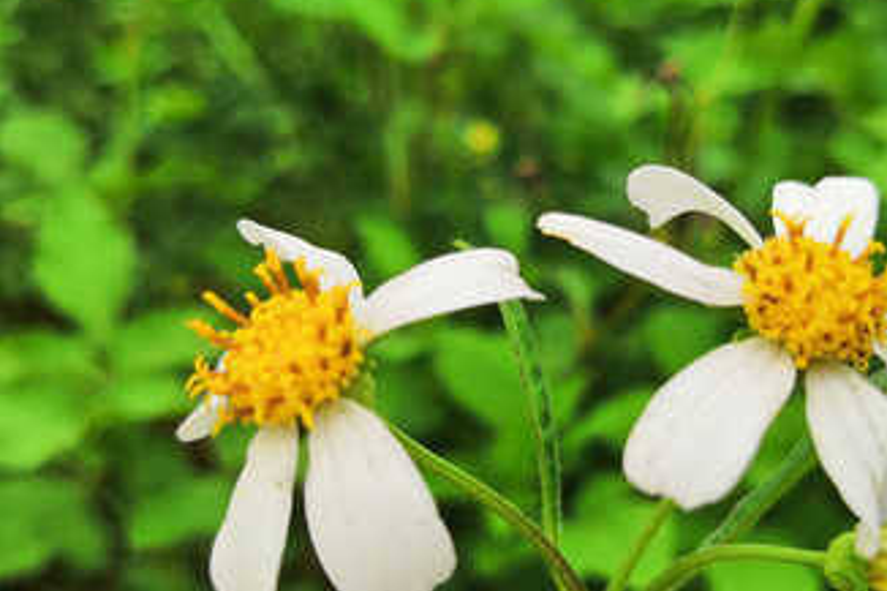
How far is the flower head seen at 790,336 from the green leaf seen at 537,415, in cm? 2.3 cm.
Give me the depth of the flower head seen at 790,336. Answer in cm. 10.9 cm.
